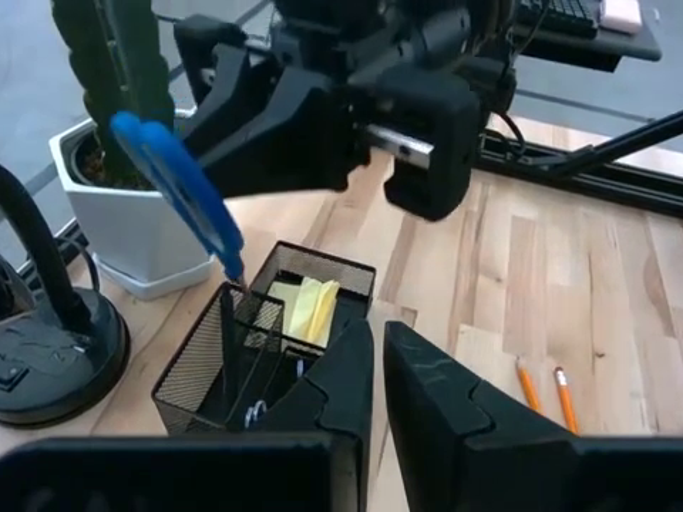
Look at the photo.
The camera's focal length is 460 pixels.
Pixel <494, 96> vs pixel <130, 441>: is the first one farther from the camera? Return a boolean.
true
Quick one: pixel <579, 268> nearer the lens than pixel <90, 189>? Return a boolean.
false
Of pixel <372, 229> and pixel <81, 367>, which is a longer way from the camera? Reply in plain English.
Pixel <372, 229>.
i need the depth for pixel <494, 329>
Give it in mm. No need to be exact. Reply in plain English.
466 millimeters, roughly.
